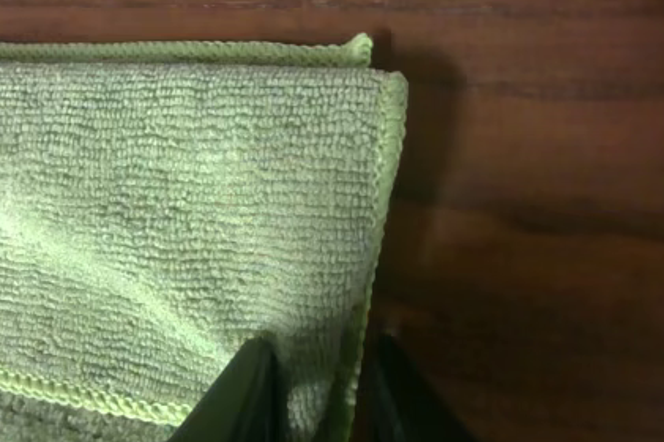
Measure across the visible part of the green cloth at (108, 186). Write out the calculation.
Actual size ~ 9.1 cm
Edge pixels: (108, 44), (108, 414)
Size in the image = 414 - 44 = 370 px
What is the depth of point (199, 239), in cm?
10.4
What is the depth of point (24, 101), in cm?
12.0
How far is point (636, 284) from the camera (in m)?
0.09
